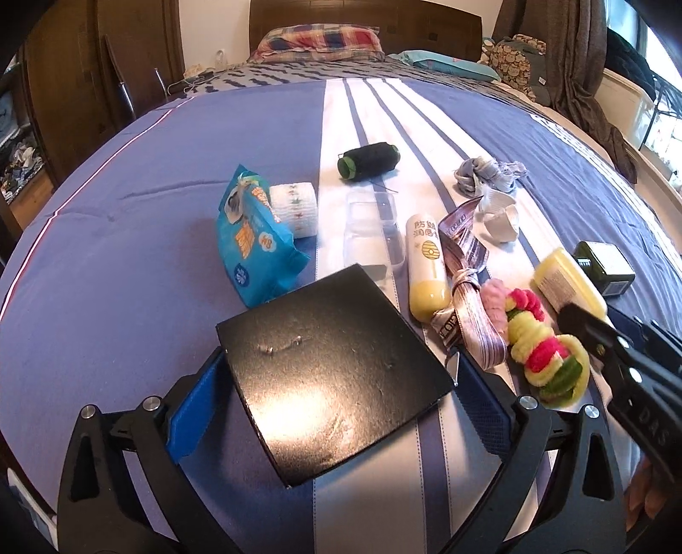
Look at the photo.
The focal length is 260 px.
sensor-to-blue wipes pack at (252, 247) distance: 11.8 centimetres
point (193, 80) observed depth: 106.2 centimetres
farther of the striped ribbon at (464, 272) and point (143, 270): point (143, 270)
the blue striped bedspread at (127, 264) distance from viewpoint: 14.5 centimetres
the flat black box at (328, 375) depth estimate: 8.9 centimetres
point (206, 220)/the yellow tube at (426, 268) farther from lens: point (206, 220)
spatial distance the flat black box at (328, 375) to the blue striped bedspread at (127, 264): 16.8 centimetres
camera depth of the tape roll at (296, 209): 13.7 centimetres
